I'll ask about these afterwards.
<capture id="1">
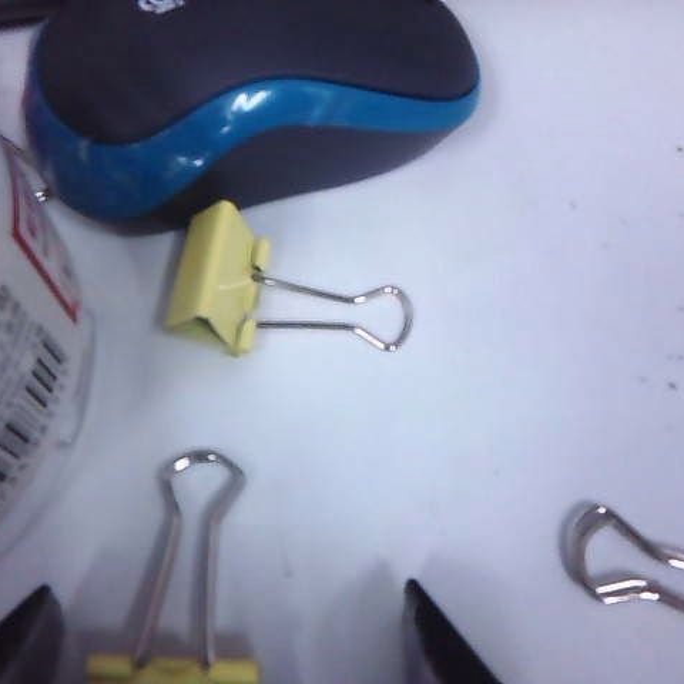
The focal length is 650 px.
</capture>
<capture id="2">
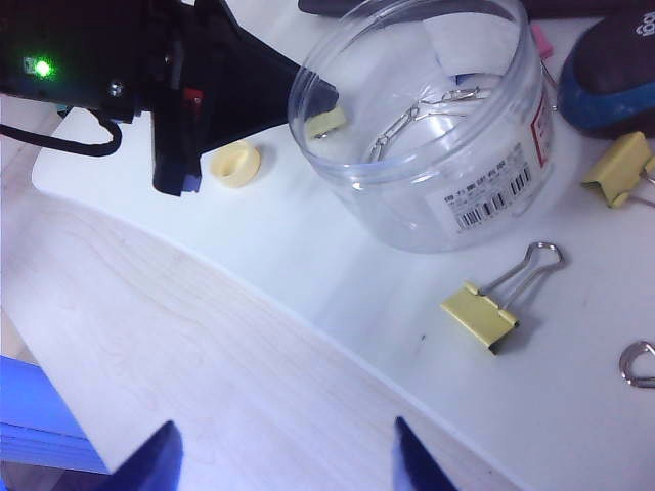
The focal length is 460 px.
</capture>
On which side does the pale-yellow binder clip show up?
Right.
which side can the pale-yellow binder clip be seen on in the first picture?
Left.
